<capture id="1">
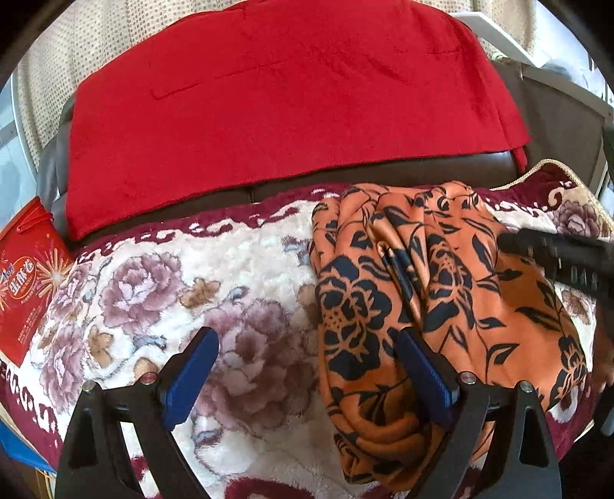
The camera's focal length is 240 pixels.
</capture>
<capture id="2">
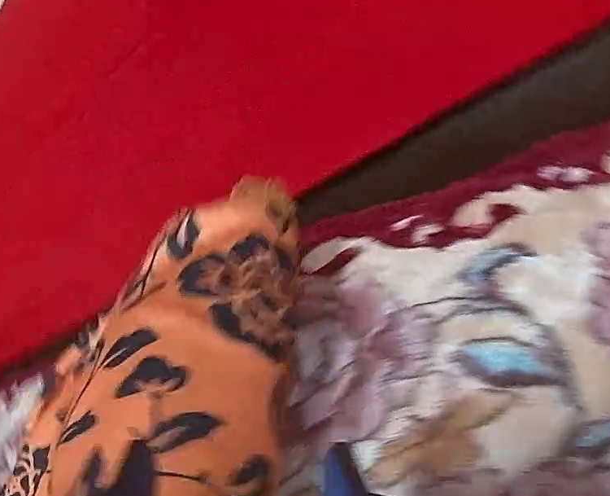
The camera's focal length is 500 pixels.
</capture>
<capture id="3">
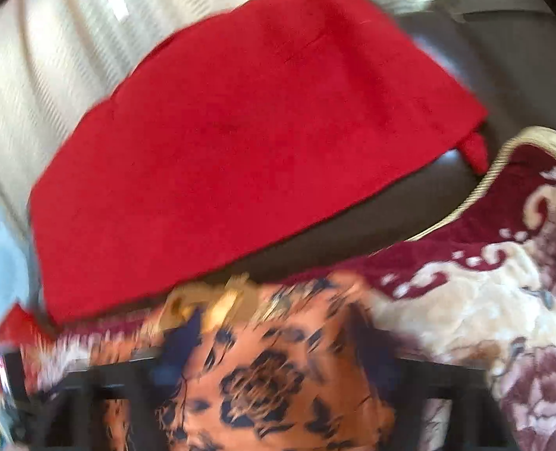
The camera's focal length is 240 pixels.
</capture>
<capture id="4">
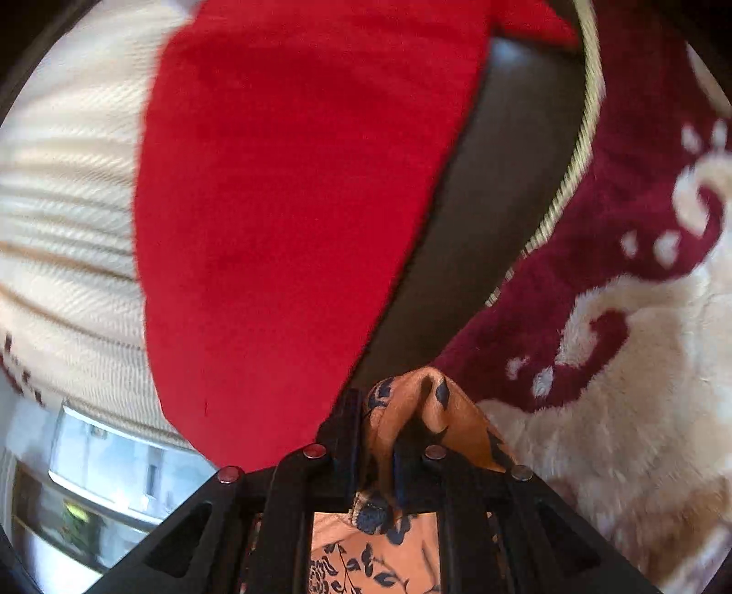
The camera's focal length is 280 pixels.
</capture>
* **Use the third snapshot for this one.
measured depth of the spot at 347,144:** 306 millimetres.
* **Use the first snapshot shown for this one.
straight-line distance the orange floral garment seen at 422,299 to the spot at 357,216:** 82 millimetres.
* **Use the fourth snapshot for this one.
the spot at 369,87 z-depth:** 161 millimetres.
